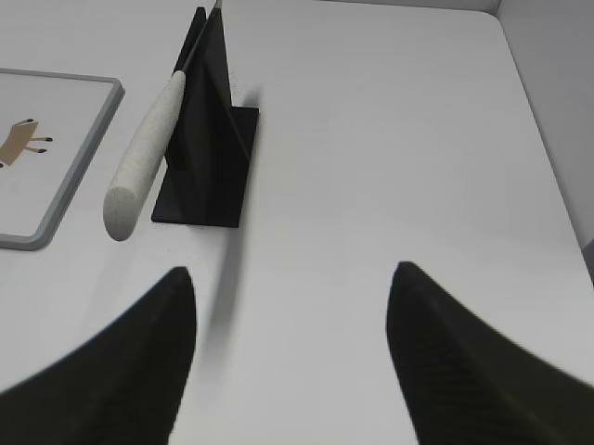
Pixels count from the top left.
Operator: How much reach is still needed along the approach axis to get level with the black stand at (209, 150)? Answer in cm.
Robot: 29.1 cm
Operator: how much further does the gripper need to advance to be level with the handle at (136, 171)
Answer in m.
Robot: 0.144 m
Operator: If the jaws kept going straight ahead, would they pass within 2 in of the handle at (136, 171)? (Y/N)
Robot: N
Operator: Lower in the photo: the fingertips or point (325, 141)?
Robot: The fingertips
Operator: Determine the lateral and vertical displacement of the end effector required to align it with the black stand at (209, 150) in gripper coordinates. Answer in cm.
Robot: Left by 7.0 cm and down by 5.0 cm
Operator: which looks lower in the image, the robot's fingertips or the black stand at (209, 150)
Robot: The robot's fingertips
